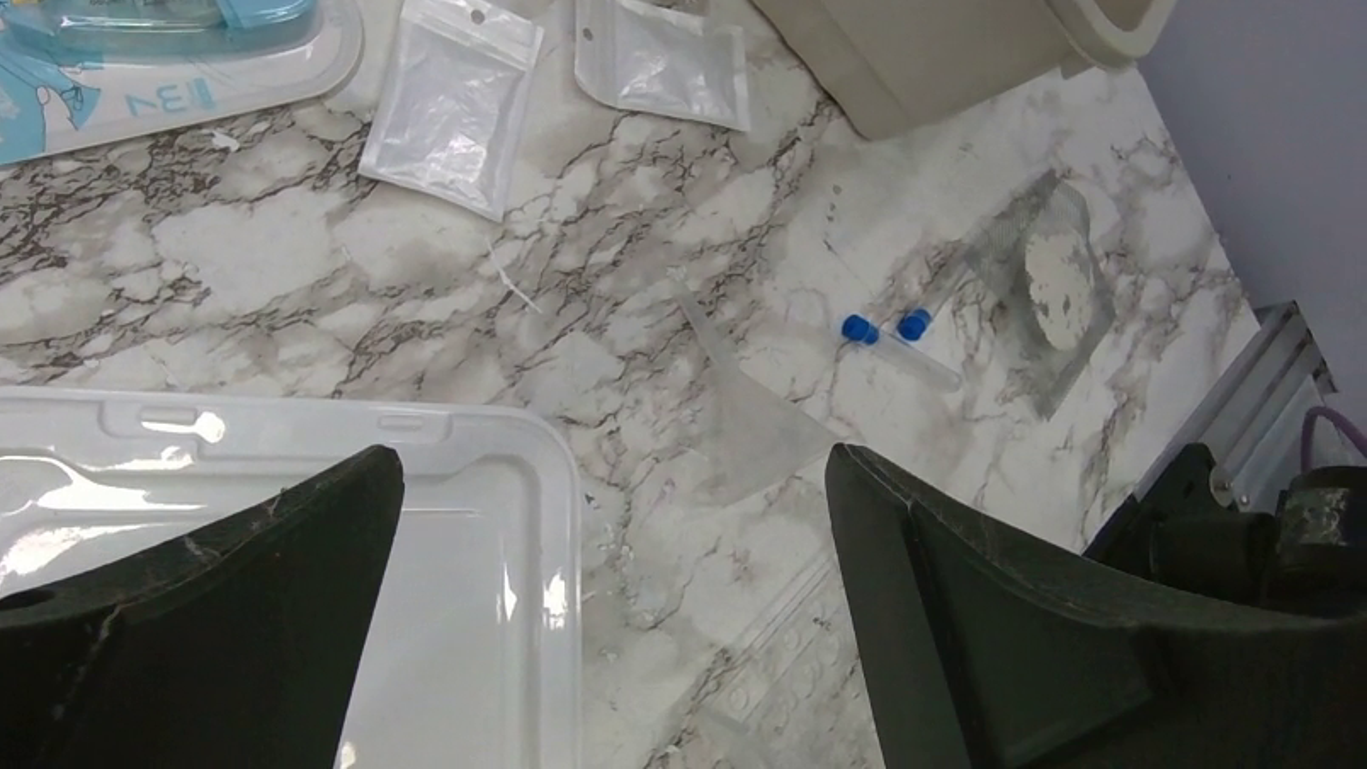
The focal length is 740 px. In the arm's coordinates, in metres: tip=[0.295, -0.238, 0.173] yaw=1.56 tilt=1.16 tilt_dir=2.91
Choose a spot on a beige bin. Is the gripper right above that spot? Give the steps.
Beige bin: at (924, 29)
Where the gripper would land: (455, 503)
Error right in the picture ≈ 0.189 m
Error up in the picture ≈ 0.219 m
Picture right, in the arm's axes = (cos(yaw), sin(yaw)) = (cos(1.56), sin(1.56)) = (0.011, 1.000)
Picture up, in the arm's axes = (-sin(yaw), cos(yaw)) = (-1.000, 0.011)
Move = error right · picture right + error up · picture up = 0.189 · (0.011, 1.000) + 0.219 · (-1.000, 0.011) = (-0.217, 0.191) m
Target = tip + move = (0.295, -0.238) + (-0.217, 0.191) = (0.078, -0.047) m
Distance to move = √((-0.217)² + 0.191²) = 0.289 m
Lined up (within 0.02 m)? 0.289 ≥ 0.02, so no
